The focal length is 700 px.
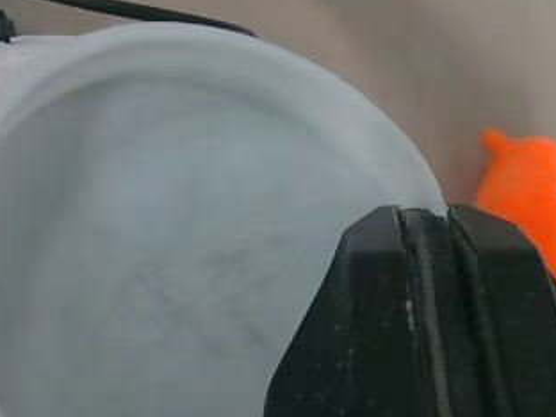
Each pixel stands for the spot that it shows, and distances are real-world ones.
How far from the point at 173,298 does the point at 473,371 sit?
0.173ft

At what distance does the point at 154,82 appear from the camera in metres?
0.101

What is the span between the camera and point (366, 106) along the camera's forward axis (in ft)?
0.350

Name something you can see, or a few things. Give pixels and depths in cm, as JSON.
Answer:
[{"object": "white lid", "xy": [152, 327], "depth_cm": 10.2}]

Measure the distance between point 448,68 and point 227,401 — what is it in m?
0.301

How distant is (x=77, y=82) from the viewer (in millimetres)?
92

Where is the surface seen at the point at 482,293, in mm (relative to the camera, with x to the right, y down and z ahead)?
(20, 8, 67)

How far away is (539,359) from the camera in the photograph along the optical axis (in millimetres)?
61

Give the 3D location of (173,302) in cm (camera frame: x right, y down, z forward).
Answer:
(-1.5, 1.3, 10.4)

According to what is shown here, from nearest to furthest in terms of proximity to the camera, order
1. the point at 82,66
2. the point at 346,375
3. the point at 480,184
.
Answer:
1. the point at 346,375
2. the point at 82,66
3. the point at 480,184

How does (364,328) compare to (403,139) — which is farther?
(403,139)

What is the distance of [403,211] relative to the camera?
0.290 ft

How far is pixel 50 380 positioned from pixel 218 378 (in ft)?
0.075

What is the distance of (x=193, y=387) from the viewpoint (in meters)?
0.101

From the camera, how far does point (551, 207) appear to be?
294 millimetres

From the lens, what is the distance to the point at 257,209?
0.108 m

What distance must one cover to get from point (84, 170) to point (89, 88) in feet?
0.038

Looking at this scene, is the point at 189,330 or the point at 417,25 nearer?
the point at 189,330
